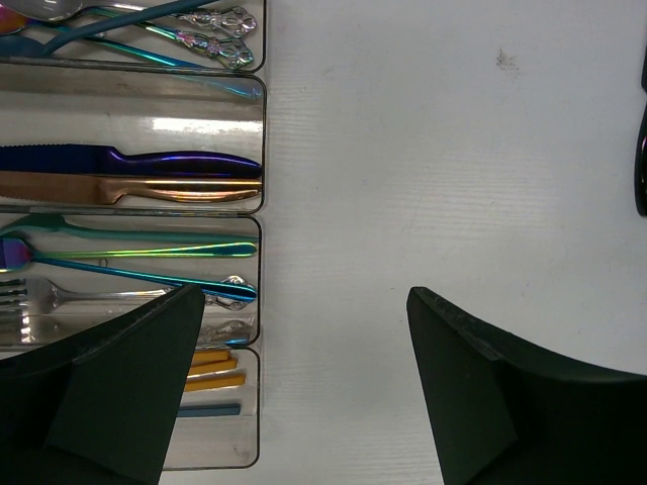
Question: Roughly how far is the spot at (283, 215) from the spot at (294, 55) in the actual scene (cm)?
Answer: 11.3 centimetres

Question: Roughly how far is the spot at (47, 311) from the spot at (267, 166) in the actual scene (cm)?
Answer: 18.5 centimetres

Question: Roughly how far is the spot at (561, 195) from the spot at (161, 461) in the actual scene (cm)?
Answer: 31.8 centimetres

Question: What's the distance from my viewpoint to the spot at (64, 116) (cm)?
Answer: 26.2 centimetres

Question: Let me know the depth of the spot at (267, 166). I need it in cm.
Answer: 28.1 centimetres

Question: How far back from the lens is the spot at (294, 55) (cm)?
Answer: 27.5 centimetres

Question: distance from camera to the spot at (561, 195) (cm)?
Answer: 30.4 centimetres

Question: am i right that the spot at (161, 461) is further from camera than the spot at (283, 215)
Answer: no

